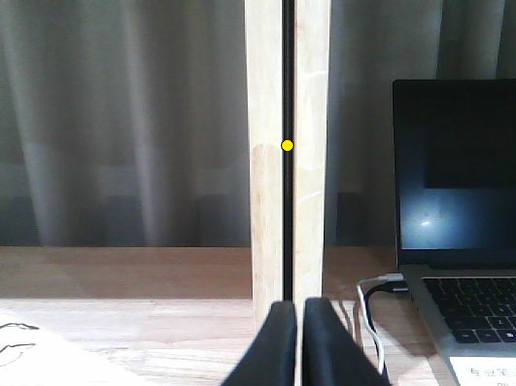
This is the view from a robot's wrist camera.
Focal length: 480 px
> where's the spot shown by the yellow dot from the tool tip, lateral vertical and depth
Roughly 4mm to the left, 9mm up and 158mm forward.
